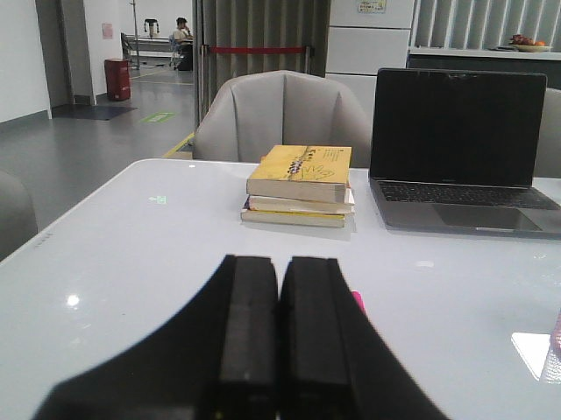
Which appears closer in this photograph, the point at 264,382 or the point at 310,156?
the point at 264,382

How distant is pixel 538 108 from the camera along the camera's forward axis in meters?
0.782

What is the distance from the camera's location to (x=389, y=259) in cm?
54.4

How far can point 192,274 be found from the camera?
49.4 centimetres

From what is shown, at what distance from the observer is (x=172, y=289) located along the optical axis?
46.6cm

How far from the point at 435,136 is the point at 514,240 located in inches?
10.21

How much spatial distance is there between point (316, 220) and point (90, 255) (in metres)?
0.301

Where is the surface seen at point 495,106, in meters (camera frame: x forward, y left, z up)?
(0.785, -0.388, 0.153)

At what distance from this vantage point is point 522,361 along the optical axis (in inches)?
14.91

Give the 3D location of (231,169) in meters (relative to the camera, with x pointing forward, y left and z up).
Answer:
(0.877, 0.101, 0.044)

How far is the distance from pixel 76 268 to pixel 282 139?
78.3 centimetres

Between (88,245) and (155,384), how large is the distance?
54.3cm

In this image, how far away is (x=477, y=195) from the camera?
0.752 metres

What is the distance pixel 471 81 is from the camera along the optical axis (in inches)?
30.65

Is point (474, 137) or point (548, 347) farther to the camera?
point (474, 137)

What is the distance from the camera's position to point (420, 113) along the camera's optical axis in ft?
2.602

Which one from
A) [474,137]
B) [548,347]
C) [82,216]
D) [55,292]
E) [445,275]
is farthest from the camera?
[474,137]

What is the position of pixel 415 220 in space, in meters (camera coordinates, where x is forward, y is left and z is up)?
(0.638, -0.198, -0.045)

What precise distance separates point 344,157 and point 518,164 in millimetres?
341

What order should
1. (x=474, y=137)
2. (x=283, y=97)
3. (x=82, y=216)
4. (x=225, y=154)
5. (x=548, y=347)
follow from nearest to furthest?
(x=548, y=347), (x=82, y=216), (x=474, y=137), (x=225, y=154), (x=283, y=97)

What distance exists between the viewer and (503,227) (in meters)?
0.625

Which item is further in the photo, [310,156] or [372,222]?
[310,156]
